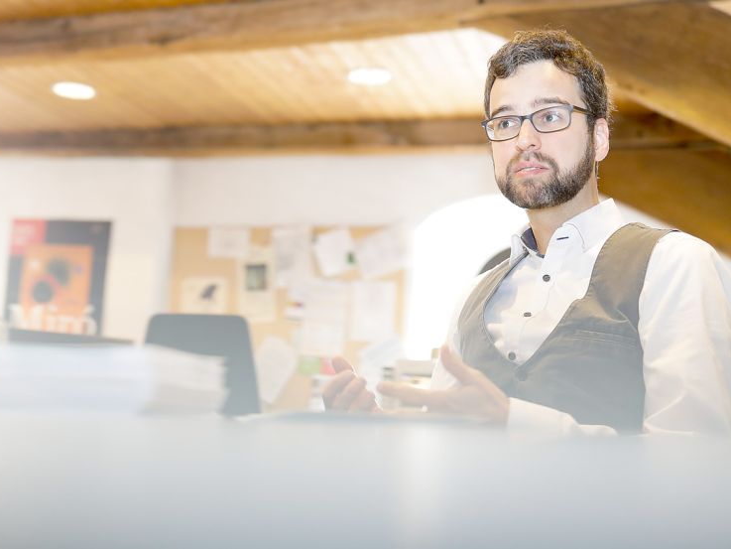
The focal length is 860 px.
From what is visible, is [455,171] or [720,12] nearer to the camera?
[720,12]

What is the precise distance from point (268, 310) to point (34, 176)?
5.07 ft

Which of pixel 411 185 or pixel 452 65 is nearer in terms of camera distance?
pixel 452 65

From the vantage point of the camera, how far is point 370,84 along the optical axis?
3900 mm

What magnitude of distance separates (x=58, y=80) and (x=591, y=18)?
8.24 feet

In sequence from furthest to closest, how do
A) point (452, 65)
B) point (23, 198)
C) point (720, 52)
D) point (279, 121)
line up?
1. point (23, 198)
2. point (279, 121)
3. point (452, 65)
4. point (720, 52)

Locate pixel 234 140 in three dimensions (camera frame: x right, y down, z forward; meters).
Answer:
(-0.70, -0.72, 4.65)

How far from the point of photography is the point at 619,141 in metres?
4.06

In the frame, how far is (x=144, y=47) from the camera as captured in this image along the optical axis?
3.30m

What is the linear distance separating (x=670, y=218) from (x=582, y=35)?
1.70 m

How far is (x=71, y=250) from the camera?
256 centimetres

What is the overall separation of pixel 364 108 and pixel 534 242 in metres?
3.07

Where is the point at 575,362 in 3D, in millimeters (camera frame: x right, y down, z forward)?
(210, 88, 856)

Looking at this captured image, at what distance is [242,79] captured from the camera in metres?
3.99

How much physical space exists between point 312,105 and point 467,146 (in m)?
0.79

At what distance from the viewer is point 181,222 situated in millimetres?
4948

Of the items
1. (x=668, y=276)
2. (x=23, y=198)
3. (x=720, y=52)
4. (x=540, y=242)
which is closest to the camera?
(x=668, y=276)

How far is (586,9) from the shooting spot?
2726 millimetres

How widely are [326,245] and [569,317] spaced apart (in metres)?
3.75

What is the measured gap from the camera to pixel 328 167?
4.79 metres

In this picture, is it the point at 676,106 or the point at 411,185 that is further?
the point at 411,185

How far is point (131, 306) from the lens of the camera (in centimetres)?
489

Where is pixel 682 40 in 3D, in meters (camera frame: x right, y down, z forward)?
(0.99, -0.73, 2.67)
